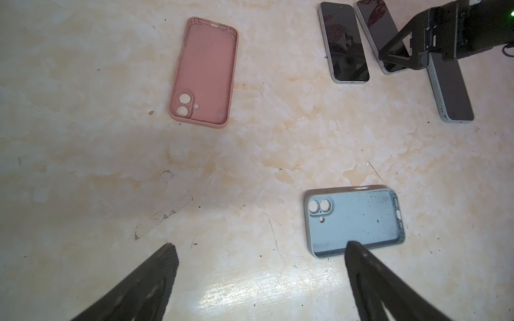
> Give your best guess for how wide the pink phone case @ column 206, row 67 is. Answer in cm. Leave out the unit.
7.5
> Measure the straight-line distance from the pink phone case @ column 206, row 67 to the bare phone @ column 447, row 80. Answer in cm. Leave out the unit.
44.9
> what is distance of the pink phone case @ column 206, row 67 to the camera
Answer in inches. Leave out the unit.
9.9
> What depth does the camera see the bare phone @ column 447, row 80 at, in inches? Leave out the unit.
13.7
